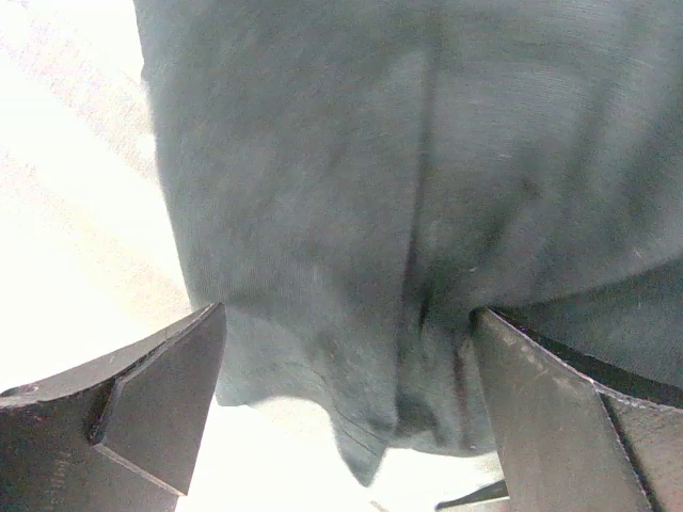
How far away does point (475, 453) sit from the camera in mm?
193

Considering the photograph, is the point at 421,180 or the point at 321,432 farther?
the point at 321,432

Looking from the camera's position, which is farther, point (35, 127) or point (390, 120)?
point (35, 127)

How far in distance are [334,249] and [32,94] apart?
0.378 ft

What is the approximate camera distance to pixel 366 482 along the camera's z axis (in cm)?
24.0

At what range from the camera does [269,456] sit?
0.825 feet

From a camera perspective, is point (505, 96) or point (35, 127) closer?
point (505, 96)

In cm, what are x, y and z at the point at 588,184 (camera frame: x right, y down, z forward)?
(7.0, -2.3, 12.1)

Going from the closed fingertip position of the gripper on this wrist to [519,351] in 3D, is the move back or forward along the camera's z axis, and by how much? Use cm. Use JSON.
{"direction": "back", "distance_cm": 4.5}

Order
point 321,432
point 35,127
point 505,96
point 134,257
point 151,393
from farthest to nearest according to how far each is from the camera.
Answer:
point 321,432 → point 134,257 → point 35,127 → point 505,96 → point 151,393

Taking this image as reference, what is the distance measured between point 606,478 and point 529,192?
0.082 meters

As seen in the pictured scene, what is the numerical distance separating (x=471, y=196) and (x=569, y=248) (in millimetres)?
35

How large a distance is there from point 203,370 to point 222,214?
0.058 meters

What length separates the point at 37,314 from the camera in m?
0.220

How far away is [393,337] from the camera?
6.27 inches

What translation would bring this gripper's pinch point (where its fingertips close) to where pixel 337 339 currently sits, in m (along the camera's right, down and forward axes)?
(-0.003, 0.013, 0.018)

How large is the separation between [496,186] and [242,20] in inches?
3.43

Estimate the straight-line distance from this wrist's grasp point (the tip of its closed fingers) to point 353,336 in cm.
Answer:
1.9

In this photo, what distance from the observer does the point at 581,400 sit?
7.7cm

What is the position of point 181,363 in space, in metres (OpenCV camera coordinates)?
(-0.044, 0.027, 0.110)

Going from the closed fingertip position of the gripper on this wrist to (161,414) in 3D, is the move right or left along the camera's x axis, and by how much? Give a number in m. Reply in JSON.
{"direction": "left", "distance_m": 0.043}

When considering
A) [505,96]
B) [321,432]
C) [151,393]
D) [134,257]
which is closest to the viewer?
[151,393]

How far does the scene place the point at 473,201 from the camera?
0.131m

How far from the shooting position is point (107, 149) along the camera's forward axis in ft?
0.482

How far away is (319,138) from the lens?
0.429 feet

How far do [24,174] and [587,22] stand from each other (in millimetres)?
196

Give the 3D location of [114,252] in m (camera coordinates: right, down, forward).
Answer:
(-0.100, -0.004, 0.177)
